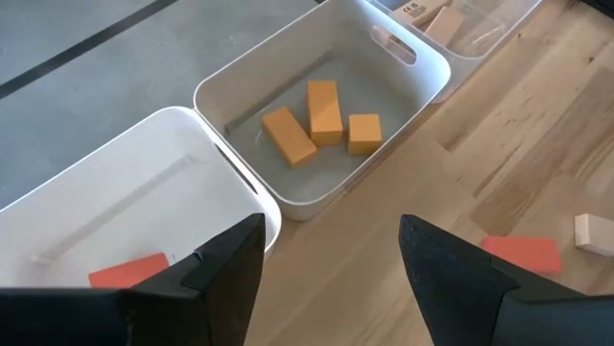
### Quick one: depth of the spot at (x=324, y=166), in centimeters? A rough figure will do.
about 31 centimeters

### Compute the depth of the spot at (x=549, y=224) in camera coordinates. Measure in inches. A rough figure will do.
about 12 inches

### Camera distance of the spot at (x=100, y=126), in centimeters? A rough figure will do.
about 127 centimeters

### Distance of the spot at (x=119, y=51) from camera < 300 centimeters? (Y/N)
Y

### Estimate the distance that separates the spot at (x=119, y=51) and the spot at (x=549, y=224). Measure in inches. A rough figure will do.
about 67 inches

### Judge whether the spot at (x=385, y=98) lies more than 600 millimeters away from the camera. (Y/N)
N

